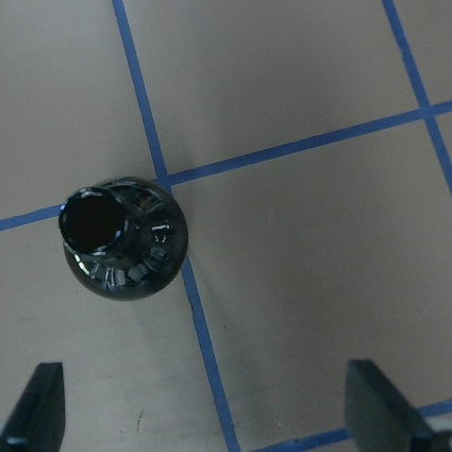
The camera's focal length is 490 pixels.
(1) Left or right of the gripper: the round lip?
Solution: left
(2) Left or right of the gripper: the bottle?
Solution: left
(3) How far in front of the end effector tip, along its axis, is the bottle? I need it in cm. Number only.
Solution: 2.5
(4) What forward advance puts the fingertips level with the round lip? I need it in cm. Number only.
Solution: 3.1
